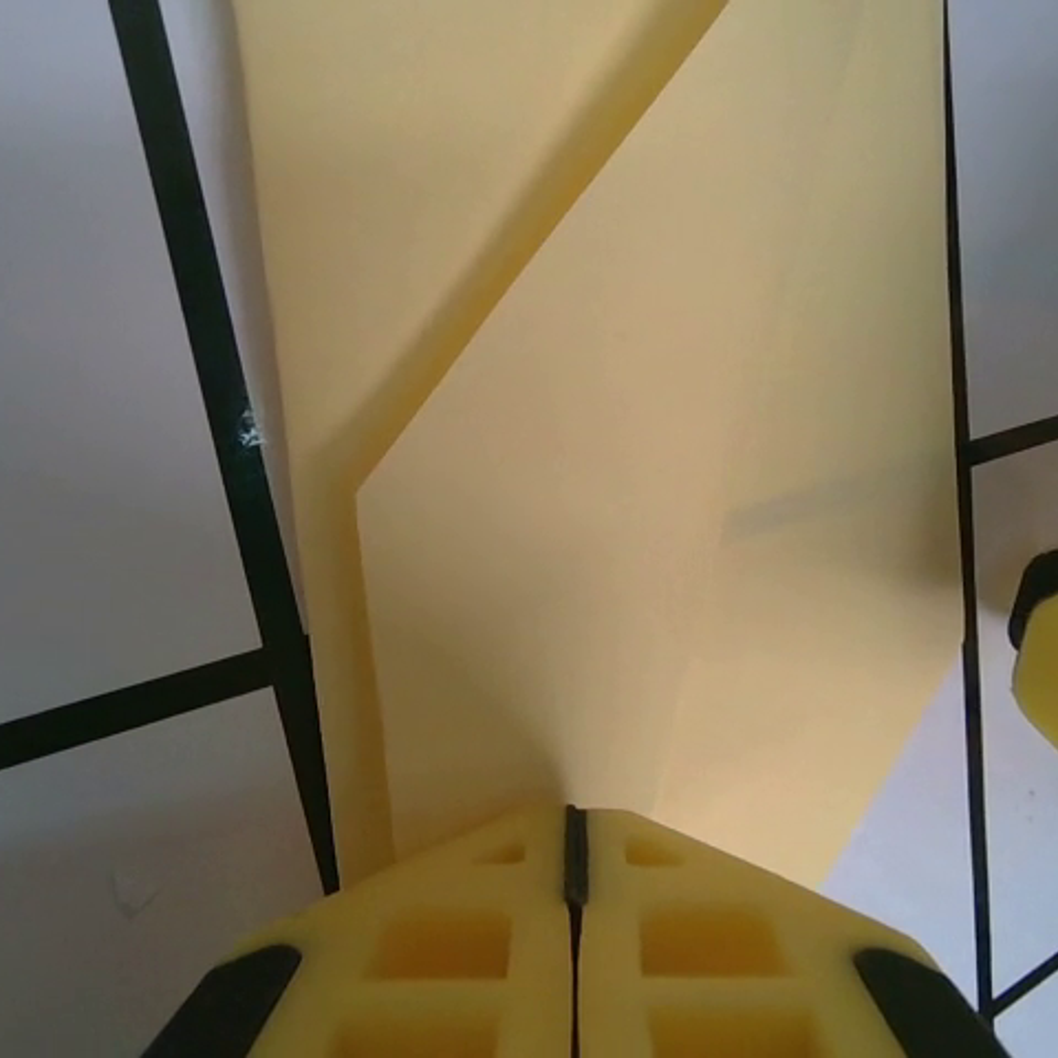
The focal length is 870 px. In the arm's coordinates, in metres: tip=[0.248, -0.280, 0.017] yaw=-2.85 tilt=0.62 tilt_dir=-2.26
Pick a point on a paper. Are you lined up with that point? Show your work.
Paper: pixel (635, 441)
Spot straight below the gripper: (538, 820)
Error right in the picture: about 0.013 m
Error up in the picture: about 0.043 m
Picture right, in the arm's axes = (cos(yaw), sin(yaw)) = (cos(-2.85), sin(-2.85)) = (-0.958, -0.287)
Picture up, in the arm's axes = (-sin(yaw), cos(yaw)) = (0.287, -0.958)
Move = error right * picture right + error up * picture up = 0.013 * (-0.958, -0.287) + 0.043 * (0.287, -0.958) = (0.000, -0.045) m
New position = tip + move = (0.248, -0.280) + (0.000, -0.045) = (0.248, -0.325) m
Distance to move = sqrt(0.000^2 + (-0.045)^2) = 0.045 m
Lined up (within 0.02 m)? 0.045 >= 0.02, so no
